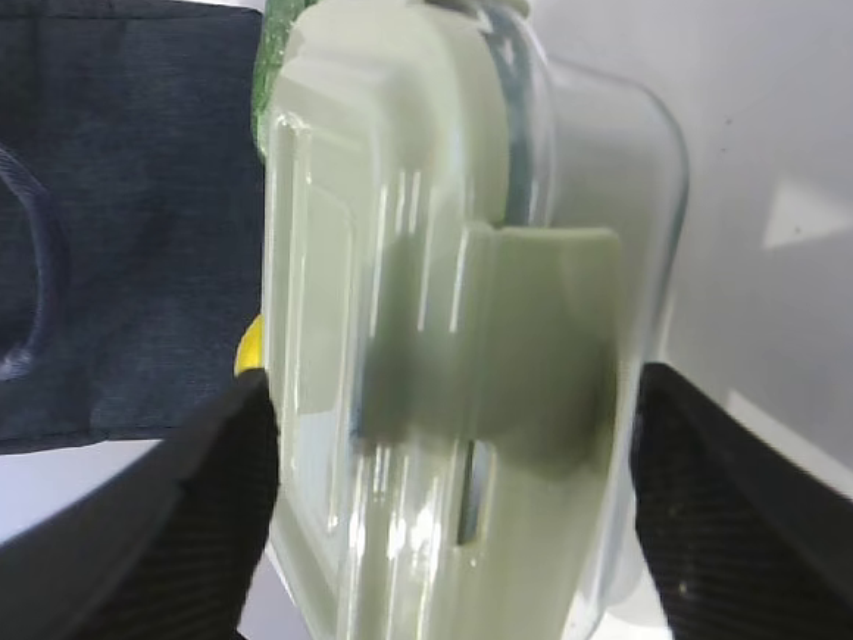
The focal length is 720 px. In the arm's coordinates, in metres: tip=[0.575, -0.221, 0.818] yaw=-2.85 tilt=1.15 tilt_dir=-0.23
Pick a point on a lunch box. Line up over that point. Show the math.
Lunch box: at (425, 350)
Where the gripper would land: (449, 414)
Error right in the image ≈ 0.010 m (as if seen from straight overhead; perspective puts the point's pixel left of the landing spot)
Error up in the image ≈ 0.012 m
Image right, in the arm's axes = (cos(yaw), sin(yaw)) = (cos(-2.85), sin(-2.85)) = (-0.958, -0.287)
Image up, in the arm's axes = (-sin(yaw), cos(yaw)) = (0.287, -0.958)
Move = error right × image right + error up × image up = 0.010 × (-0.958, -0.287) + 0.012 × (0.287, -0.958) = (-0.006, -0.014) m
New position = tip + move = (0.575, -0.221) + (-0.006, -0.014) = (0.569, -0.235) m
Distance to move = √((-0.006)² + (-0.014)²) = 0.015 m
Lined up already (within 0.02 m)? 0.015 < 0.02, so yes
